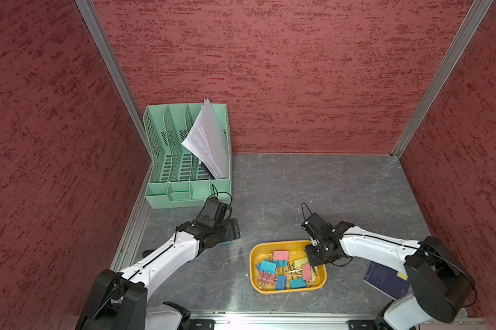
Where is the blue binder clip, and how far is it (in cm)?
(281, 280), 83.5 cm
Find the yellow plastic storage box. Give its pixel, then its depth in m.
(275, 266), 0.838 m
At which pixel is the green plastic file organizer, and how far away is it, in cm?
(190, 145), 90.1 cm
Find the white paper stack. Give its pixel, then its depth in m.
(207, 139), 0.958 m
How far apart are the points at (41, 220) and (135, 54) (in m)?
0.62
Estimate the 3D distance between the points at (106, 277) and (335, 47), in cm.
91.9
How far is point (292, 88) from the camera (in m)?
0.99
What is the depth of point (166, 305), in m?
0.67
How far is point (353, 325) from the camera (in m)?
0.77
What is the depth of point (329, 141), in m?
1.22
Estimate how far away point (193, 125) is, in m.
0.93
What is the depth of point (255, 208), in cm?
104.2
